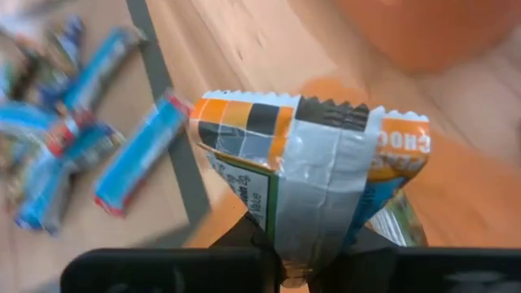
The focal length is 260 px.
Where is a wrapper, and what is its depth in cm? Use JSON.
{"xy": [145, 146], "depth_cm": 25.9}
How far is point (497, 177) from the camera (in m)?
0.218
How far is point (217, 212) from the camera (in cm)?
24.9
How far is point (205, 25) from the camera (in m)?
0.322
